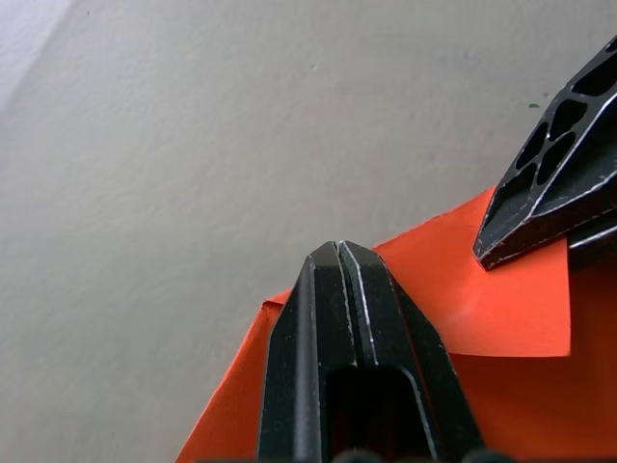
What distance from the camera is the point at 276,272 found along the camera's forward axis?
107mm

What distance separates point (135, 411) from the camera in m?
0.096

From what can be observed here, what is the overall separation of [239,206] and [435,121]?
0.069 metres

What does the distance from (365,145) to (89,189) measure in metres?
0.097

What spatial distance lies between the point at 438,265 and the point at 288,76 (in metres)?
0.091

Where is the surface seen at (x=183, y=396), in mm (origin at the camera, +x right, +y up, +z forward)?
(-31, -42, 94)

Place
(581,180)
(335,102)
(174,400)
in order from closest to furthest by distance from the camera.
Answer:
(581,180)
(174,400)
(335,102)

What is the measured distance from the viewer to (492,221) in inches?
3.57

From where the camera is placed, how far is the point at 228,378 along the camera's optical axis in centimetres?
9.1

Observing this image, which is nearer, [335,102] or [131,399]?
[131,399]

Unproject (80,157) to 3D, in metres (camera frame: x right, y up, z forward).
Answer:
(-0.085, 0.027, 0.141)

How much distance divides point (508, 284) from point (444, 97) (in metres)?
0.070

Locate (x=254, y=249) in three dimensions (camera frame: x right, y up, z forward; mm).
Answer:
(-16, -6, 112)

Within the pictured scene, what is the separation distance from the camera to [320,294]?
0.068 metres

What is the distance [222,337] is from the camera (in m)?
0.100

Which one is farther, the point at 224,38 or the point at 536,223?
the point at 224,38

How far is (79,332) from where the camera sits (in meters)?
0.110

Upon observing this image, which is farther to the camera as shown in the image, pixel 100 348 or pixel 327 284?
pixel 100 348

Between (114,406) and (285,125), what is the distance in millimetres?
99

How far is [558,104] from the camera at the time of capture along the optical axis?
3.22 inches

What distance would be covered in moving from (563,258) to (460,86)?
0.073 metres

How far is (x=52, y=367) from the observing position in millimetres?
106

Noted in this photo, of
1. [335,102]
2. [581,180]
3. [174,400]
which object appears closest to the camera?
[581,180]
